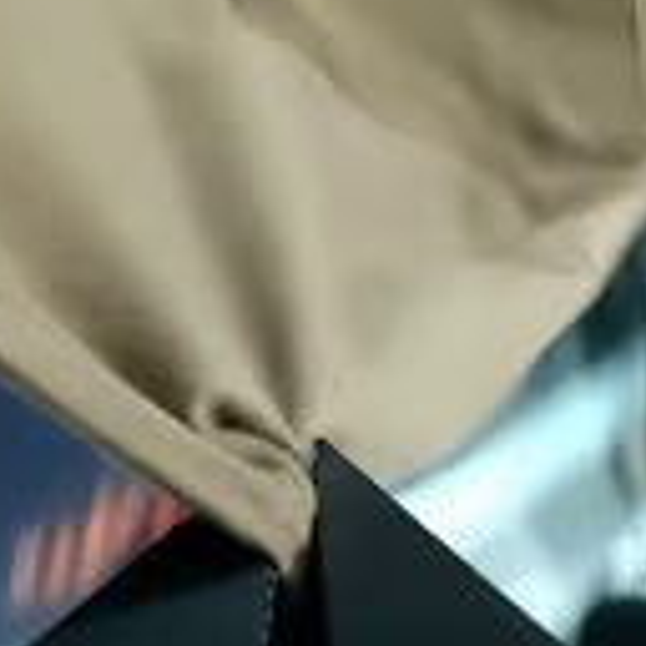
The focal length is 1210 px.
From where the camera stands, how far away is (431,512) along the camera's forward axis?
64.4 centimetres

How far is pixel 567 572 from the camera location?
0.75 meters

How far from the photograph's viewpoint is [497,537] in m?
0.69

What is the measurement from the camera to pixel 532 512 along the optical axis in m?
0.73

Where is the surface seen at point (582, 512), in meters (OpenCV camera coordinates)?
(0.166, 0.121, 0.780)

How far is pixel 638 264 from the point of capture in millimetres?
854

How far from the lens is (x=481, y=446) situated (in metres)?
0.69

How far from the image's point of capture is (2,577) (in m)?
0.42

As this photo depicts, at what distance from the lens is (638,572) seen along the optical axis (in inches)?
31.83

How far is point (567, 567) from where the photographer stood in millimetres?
753

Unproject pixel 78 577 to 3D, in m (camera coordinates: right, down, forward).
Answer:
(-0.090, 0.094, 0.448)
